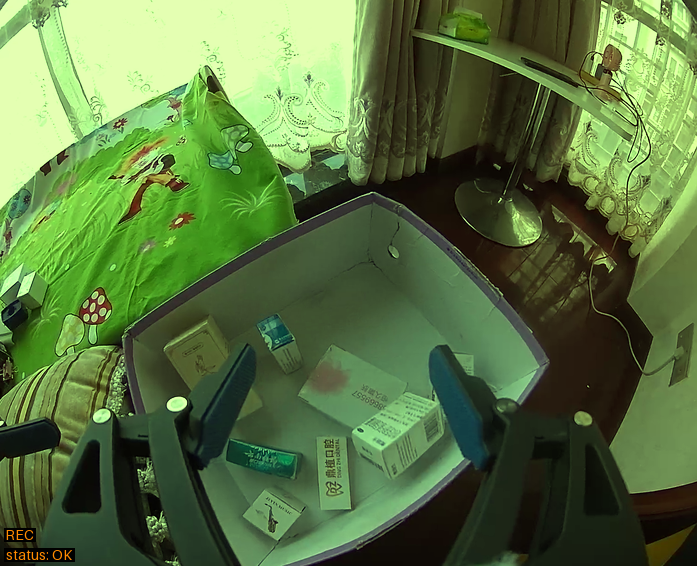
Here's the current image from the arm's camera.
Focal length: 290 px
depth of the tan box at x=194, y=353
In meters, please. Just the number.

0.224

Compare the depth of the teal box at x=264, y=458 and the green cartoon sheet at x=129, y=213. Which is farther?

green cartoon sheet

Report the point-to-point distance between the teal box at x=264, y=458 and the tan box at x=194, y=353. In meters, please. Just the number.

0.118

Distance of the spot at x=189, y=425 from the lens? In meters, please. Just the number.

0.066

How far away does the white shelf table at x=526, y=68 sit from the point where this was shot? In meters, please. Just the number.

0.435

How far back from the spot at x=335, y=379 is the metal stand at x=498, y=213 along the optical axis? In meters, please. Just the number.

0.834

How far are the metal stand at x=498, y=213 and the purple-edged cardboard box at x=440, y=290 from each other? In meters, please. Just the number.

1.026

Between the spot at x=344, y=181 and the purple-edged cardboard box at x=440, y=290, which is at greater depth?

spot at x=344, y=181

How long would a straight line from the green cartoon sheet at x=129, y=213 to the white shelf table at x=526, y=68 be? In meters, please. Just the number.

0.848

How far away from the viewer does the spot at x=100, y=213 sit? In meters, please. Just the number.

0.322

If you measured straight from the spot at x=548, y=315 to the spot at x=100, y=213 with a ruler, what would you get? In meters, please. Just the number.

1.325

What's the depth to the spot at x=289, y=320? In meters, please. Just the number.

0.336

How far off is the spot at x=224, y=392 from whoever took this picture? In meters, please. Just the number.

0.082

